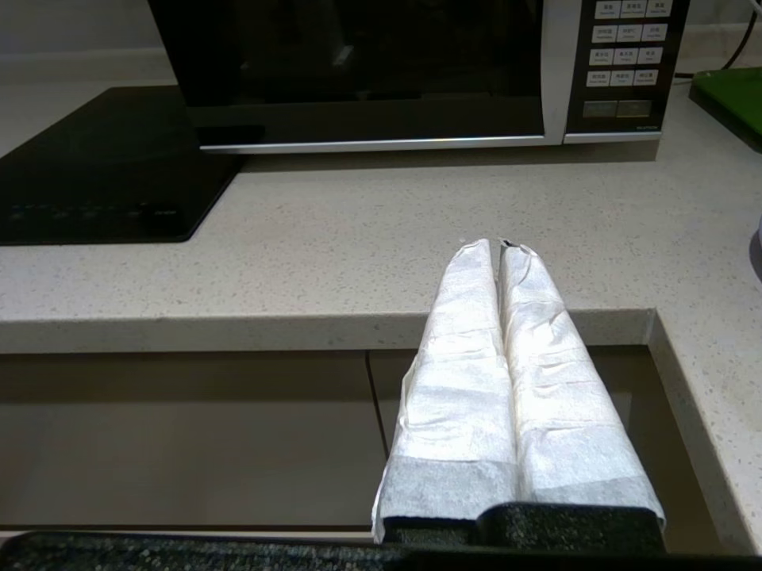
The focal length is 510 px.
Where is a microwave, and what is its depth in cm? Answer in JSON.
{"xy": [313, 76], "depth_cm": 49.7}
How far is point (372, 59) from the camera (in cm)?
48.6
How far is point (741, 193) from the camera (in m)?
0.483
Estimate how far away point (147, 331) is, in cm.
39.2
